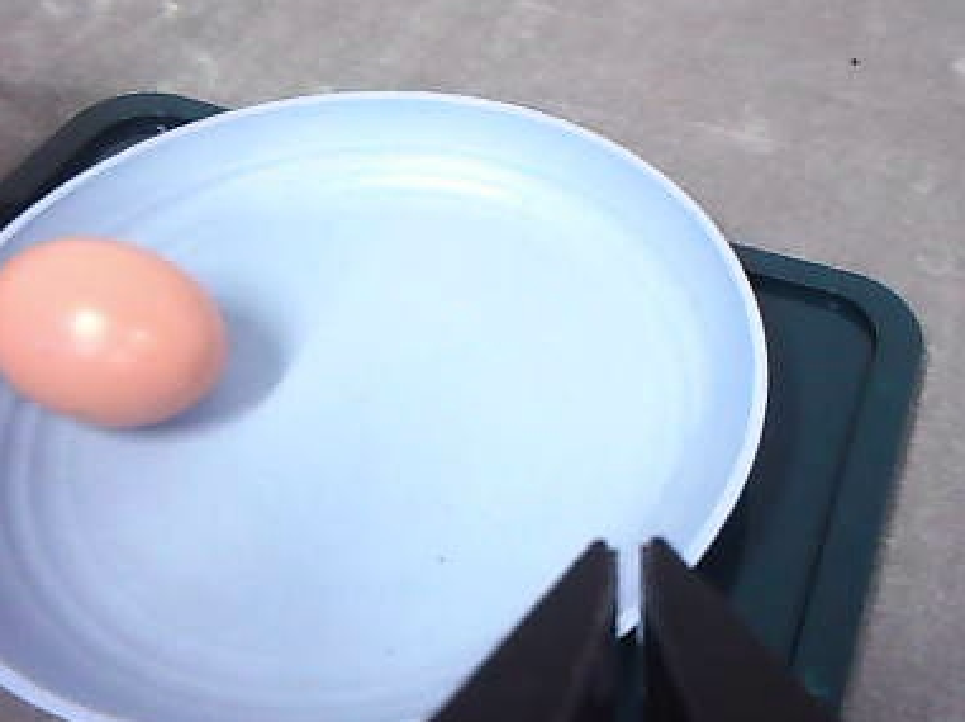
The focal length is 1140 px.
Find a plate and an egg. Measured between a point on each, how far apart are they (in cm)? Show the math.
Plate: pixel (452, 429), depth ≈ 28.5 cm
Egg: pixel (102, 333), depth ≈ 25.8 cm
Difference across the image ≈ 7.8 cm
Depth difference = 28.5 − 25.8 = 2.7 cm
Total distance = √(difference across the image² + depth difference²) = √(7.8² + 2.7²) = 8.3 cm
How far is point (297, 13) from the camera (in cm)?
42.1
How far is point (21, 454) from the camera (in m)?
0.271
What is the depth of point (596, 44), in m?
0.413
